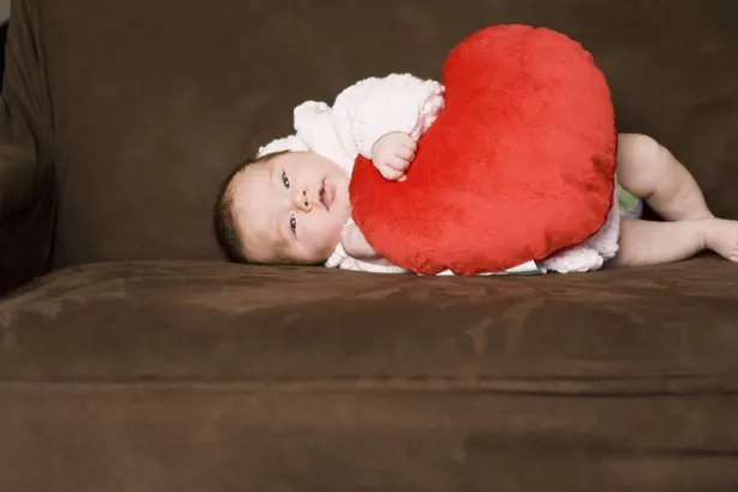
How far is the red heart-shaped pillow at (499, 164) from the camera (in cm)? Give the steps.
Opposite edges: (354, 162), (615, 162)
True span ≈ 22.5 cm
Span in pixels = 615 − 354 = 261 px
Focal length ≈ 1920 px
Distance from the camera = focal length × true span / span in pixels = 1920 × 22.5 / 261 = 165.5 cm
